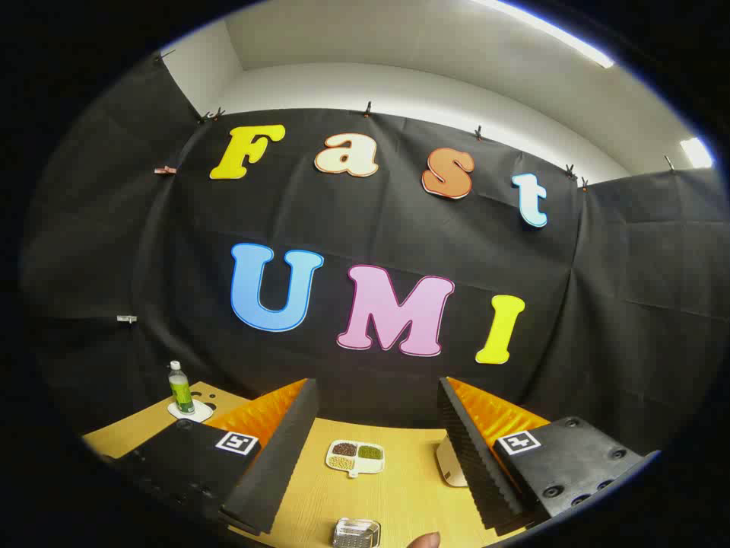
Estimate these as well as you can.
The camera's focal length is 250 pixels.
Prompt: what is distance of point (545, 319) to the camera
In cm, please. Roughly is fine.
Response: 75 cm

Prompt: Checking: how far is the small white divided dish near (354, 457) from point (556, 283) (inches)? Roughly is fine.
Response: 39 in

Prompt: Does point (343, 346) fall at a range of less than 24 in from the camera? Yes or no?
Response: no

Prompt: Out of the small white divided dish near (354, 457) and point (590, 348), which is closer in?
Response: the small white divided dish near (354, 457)

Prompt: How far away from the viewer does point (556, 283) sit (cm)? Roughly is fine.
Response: 76 cm

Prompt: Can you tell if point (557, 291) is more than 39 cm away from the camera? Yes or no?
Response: yes

